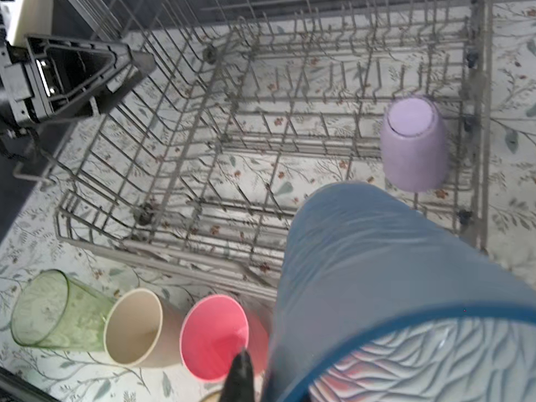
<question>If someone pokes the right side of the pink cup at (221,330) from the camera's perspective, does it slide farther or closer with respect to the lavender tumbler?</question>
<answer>Farther.</answer>
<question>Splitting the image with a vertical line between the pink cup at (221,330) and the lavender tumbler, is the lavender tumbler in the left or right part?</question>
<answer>Right.</answer>
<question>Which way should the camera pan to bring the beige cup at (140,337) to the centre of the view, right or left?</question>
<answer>Left.</answer>
